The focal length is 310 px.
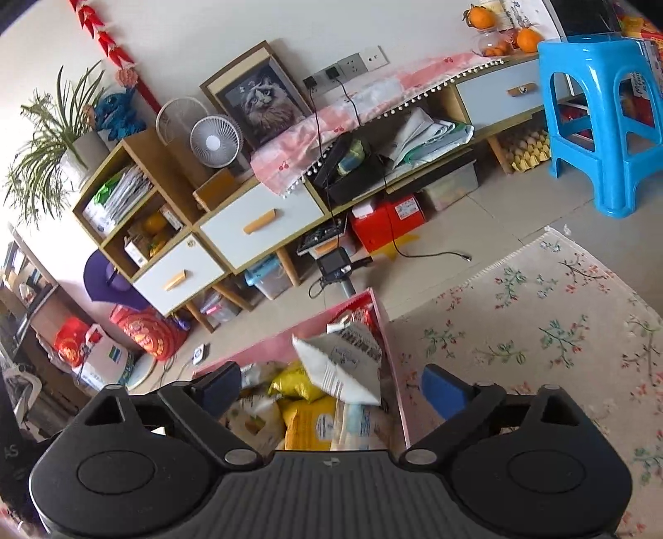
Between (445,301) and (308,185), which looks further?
(308,185)

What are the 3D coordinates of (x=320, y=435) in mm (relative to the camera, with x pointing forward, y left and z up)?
(201, 9, -101)

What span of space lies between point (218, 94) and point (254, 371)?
1033 millimetres

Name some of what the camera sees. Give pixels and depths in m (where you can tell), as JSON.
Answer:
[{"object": "flowered cloth", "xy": [539, 332], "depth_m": 0.207}, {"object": "red packet", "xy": [361, 313]}]

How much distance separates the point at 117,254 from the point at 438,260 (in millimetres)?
1133

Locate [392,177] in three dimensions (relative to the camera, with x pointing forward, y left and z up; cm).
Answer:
(85.7, -17.6, 34.2)

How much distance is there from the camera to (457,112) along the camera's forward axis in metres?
0.779

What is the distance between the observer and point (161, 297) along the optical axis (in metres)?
1.053

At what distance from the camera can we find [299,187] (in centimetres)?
87.4

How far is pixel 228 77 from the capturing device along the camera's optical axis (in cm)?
84.0

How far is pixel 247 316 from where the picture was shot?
1170 mm

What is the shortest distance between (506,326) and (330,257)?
0.654 m

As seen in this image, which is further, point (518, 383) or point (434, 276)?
point (434, 276)

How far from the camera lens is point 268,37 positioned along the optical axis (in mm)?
787

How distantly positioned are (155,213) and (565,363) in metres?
1.261

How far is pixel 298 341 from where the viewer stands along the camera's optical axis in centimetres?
21.4

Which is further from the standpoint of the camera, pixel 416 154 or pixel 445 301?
pixel 416 154

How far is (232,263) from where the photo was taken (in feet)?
3.304
